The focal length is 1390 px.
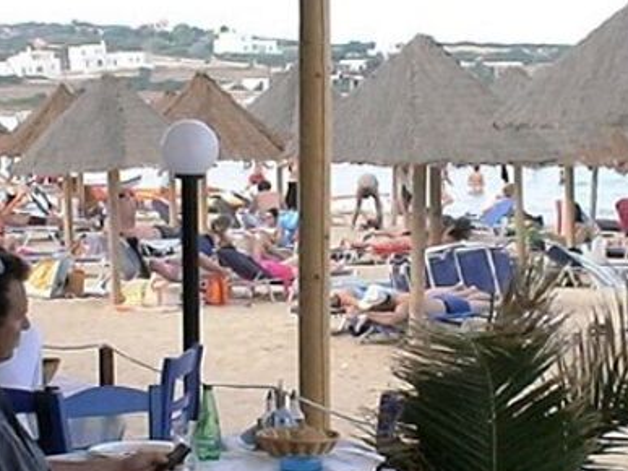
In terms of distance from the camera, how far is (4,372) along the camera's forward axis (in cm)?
383

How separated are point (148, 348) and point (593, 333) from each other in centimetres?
686

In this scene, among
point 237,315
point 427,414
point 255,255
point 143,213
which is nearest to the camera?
point 427,414

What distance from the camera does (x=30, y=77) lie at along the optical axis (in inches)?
963

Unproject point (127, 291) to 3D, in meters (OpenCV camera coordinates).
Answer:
(-1.62, 0.49, 12.03)

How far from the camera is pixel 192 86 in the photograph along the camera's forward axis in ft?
49.9

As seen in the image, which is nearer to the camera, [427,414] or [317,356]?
[427,414]

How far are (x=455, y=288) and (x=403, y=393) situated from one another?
7.43 m

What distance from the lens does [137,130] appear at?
1226 cm

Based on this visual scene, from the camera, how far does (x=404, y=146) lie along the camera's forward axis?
10.4 meters

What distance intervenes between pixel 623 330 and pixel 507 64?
12.2m

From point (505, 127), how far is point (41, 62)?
16284 millimetres

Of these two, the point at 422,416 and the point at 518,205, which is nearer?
the point at 422,416

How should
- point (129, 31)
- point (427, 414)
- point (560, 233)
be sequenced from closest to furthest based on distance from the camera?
point (427, 414)
point (560, 233)
point (129, 31)

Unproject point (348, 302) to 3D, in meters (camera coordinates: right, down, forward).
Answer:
(0.26, 0.52, 10.68)

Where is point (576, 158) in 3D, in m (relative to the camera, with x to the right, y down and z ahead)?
(2.58, -0.76, 13.67)

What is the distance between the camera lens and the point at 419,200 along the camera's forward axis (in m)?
10.9

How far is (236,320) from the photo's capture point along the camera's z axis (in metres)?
11.0

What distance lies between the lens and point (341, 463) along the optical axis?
120 inches

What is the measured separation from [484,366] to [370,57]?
10895 mm

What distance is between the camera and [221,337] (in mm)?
10123

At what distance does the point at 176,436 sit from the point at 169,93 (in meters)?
14.5

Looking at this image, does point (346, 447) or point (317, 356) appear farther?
point (317, 356)
